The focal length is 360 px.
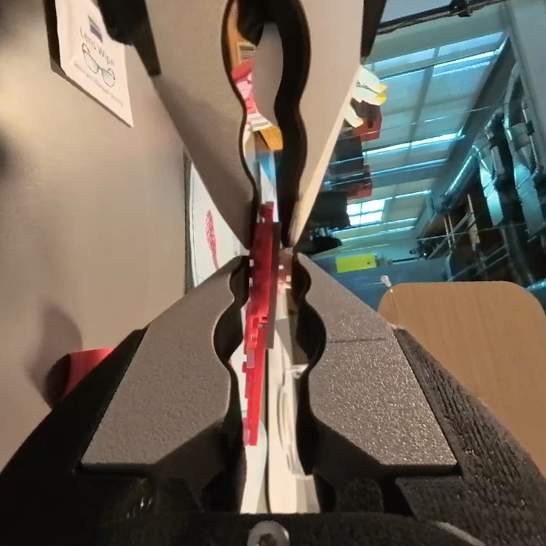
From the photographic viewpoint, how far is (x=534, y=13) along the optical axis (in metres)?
3.01

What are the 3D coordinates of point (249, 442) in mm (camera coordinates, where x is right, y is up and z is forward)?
(-9, -64, 133)

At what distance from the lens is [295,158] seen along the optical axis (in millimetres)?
127

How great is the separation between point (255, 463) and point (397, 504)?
27.7cm

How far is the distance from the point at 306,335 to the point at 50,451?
65mm

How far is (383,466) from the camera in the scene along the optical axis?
0.203 ft

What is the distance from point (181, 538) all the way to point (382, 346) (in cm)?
6.0

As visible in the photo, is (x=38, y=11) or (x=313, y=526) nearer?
(x=313, y=526)

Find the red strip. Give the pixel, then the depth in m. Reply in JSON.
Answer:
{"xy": [263, 281], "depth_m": 0.130}

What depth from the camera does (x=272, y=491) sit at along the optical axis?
371 millimetres

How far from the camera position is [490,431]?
0.07 m

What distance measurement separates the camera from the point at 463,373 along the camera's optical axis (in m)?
0.46

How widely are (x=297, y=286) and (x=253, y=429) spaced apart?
0.193 feet

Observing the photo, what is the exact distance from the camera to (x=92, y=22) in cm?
18.1

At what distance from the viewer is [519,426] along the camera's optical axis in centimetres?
43.8

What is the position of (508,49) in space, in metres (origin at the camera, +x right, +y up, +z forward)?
(2.485, 2.322, 3.984)

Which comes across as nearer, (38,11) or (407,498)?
(407,498)
